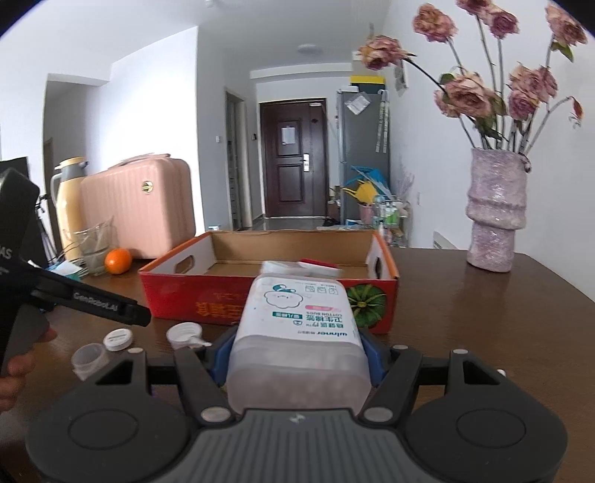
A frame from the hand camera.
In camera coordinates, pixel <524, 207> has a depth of 40 cm.
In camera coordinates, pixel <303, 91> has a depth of 404 cm.
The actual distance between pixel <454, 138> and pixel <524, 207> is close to 86 cm.
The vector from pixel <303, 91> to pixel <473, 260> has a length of 466 cm.
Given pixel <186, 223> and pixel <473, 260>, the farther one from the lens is pixel <186, 223>.
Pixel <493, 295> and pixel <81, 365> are 58 cm apart.
